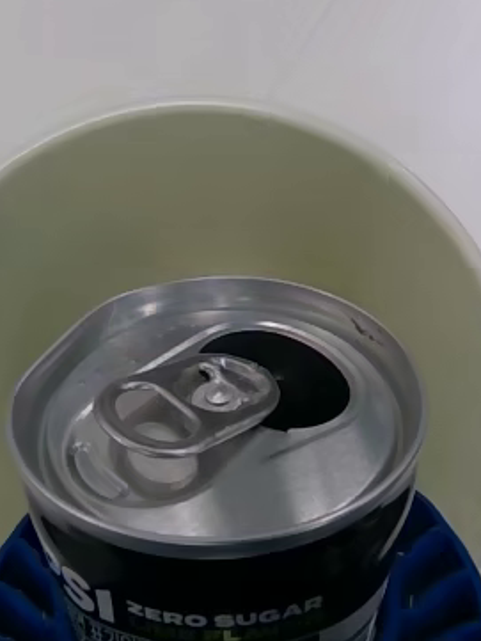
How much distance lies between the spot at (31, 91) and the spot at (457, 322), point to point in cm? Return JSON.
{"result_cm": 37.4}
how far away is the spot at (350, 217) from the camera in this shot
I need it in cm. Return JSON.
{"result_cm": 25.7}
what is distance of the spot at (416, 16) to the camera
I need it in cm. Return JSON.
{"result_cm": 49.1}
